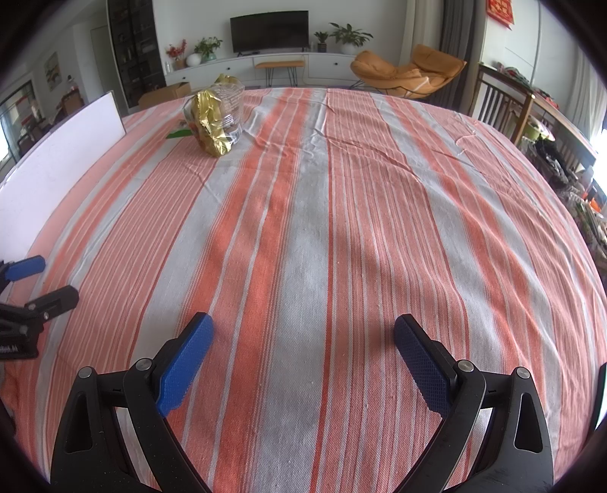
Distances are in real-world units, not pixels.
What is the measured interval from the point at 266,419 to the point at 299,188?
0.513ft

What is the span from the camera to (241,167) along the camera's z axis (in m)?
0.20

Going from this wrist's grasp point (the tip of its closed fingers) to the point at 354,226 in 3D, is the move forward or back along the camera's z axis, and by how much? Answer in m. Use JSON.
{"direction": "forward", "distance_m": 0.022}

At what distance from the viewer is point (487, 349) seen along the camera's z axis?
0.10m

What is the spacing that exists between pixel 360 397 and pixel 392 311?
0.05m

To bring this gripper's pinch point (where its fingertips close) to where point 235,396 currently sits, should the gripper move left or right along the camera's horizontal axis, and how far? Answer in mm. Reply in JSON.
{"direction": "left", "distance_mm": 32}

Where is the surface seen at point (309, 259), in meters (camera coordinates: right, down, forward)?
(0.005, 0.005, 0.138)

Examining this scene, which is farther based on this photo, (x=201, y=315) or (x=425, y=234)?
(x=425, y=234)

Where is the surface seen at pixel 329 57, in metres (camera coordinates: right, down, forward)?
(0.298, -2.005, 1.798)

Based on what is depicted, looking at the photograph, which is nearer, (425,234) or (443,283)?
(443,283)

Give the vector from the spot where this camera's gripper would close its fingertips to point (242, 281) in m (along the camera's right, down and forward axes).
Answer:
(-0.034, -0.019, 0.001)

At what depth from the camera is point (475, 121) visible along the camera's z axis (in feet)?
1.14

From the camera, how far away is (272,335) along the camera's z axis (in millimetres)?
111

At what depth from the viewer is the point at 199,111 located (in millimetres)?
172

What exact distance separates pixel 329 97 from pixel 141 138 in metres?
0.32

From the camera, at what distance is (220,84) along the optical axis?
19.4 cm

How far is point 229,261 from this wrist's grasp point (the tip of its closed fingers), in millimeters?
54

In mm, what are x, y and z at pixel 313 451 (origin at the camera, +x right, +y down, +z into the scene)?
(6, 89, 76)

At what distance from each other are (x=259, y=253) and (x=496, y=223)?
8.08 inches

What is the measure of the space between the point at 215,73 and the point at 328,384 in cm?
301.1

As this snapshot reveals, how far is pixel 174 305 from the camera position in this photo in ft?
0.40

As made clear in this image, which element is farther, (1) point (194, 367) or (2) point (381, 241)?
(2) point (381, 241)

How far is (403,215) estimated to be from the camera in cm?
16.1

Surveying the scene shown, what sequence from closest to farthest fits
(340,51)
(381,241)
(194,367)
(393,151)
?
(194,367) → (381,241) → (393,151) → (340,51)

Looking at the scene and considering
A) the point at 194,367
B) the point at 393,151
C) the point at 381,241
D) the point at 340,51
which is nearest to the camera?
the point at 194,367

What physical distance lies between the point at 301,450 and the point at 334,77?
8.863 feet

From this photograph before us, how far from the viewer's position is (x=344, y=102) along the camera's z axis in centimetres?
31.8
